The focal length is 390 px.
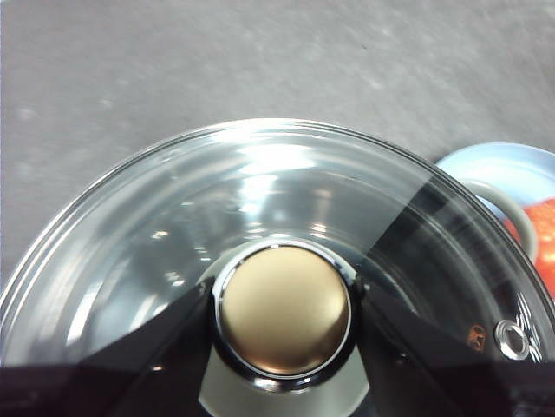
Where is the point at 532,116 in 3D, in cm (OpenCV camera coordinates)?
(26.7, -9.9, 42.5)

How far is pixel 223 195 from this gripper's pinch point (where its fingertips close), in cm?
7.1

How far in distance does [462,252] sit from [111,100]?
1.263 feet

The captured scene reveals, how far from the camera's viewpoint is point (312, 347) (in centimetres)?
10.3

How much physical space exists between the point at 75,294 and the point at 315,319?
110 millimetres

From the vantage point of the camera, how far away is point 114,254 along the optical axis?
0.173m

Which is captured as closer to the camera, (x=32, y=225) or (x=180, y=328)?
(x=180, y=328)

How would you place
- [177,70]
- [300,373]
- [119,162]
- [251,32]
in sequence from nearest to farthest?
[300,373]
[119,162]
[177,70]
[251,32]

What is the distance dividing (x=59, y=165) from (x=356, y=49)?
0.348m

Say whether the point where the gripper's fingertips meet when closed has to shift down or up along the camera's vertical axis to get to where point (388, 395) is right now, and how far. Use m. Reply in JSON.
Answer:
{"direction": "down", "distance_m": 0.018}

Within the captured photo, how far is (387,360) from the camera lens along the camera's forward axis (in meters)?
0.094

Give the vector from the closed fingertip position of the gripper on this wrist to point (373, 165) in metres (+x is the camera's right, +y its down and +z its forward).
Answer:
(0.043, -0.048, 0.056)

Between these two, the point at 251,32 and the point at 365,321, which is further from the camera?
the point at 251,32

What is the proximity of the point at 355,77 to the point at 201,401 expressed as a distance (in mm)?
407

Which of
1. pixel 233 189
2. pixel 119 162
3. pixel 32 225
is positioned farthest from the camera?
pixel 119 162

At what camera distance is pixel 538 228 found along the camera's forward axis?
11.78 inches

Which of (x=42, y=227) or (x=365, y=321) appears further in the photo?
(x=42, y=227)

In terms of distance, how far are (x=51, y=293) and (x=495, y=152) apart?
15.03 inches

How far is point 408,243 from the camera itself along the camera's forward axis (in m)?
0.192

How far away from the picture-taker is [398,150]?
186 millimetres

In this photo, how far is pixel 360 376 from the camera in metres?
0.125

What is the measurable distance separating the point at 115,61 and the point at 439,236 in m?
0.416

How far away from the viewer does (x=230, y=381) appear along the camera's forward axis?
115 millimetres

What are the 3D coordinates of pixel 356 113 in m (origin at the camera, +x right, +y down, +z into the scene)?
(0.078, -0.103, 0.423)

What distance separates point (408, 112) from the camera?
0.425m

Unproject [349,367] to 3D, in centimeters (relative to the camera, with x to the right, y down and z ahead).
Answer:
(2.0, 4.9, 12.3)

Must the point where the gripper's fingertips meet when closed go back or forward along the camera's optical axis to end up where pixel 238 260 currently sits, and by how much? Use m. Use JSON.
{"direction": "back", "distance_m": 0.019}
